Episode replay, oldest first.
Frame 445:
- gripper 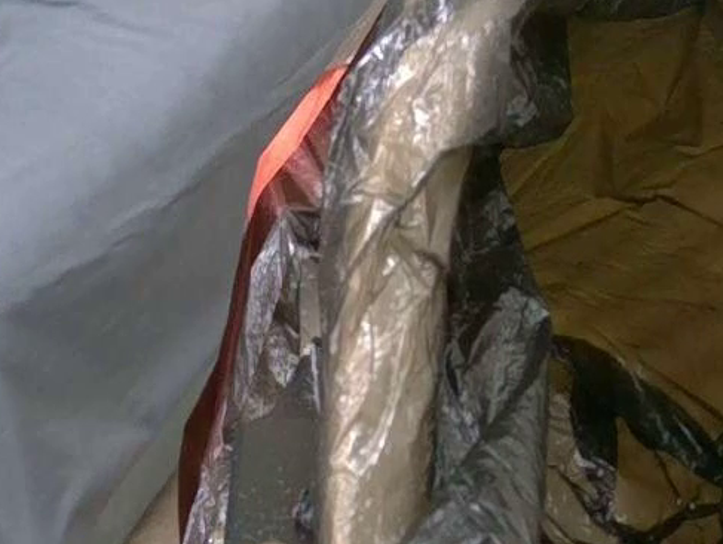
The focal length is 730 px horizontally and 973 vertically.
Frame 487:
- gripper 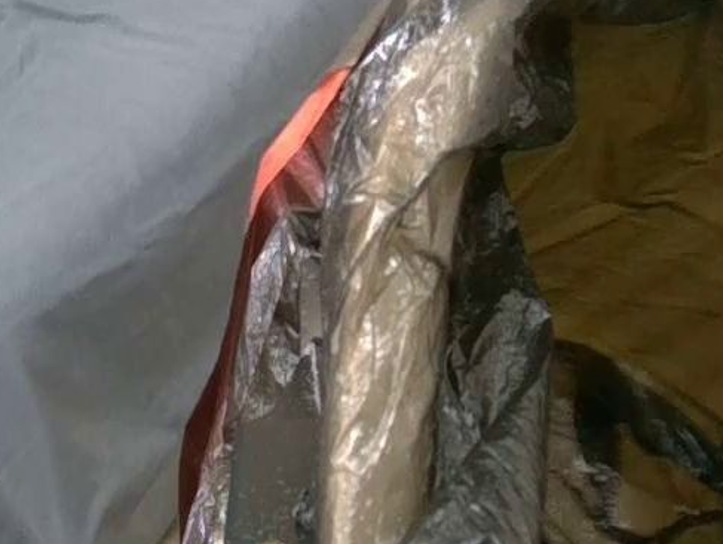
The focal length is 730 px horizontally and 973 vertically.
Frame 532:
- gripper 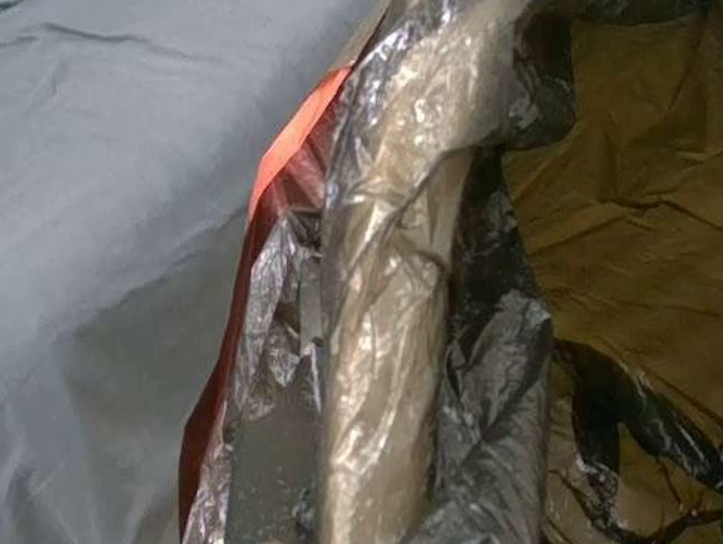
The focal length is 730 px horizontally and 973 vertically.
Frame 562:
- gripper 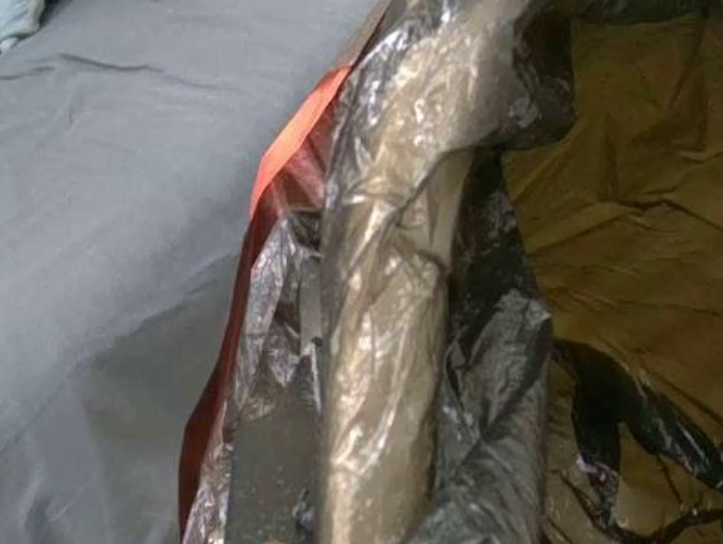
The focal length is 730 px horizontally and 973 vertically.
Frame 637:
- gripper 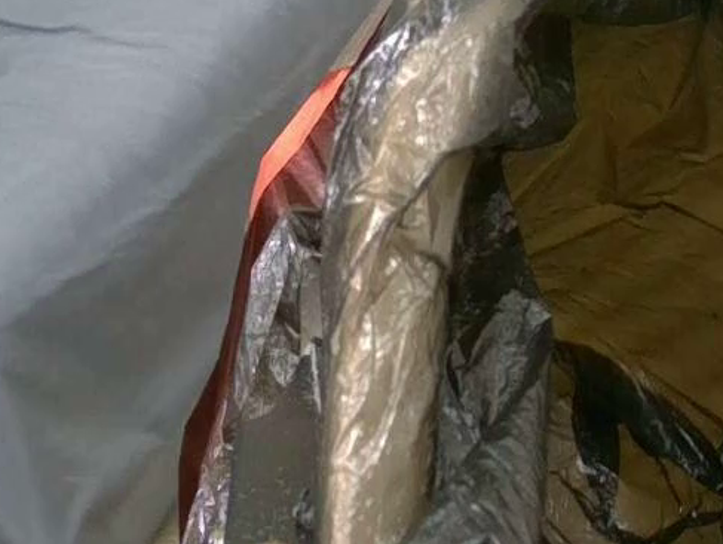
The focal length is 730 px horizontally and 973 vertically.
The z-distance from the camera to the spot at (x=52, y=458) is 44.4 cm.
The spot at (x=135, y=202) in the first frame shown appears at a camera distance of 50.8 cm.
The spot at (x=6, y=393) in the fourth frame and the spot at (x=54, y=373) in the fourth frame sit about 2.9 cm from each other.
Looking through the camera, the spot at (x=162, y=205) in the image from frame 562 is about 53.0 cm away.
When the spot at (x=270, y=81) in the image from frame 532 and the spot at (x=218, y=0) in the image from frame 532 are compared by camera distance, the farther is the spot at (x=218, y=0) in the image from frame 532.
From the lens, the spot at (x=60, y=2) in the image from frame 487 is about 75.2 cm away.
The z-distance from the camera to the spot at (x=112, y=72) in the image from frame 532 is 66.5 cm.
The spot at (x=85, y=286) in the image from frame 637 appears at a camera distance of 47.0 cm.
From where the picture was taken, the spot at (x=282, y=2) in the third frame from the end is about 70.9 cm away.
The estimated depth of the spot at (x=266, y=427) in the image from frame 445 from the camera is 12.6 cm.
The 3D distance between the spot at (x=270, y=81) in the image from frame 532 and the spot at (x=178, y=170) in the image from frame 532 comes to 12.2 cm.
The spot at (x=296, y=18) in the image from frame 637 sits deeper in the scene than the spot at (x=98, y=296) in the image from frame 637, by 22.0 cm.
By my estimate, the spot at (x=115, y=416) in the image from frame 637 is 49.6 cm from the camera.
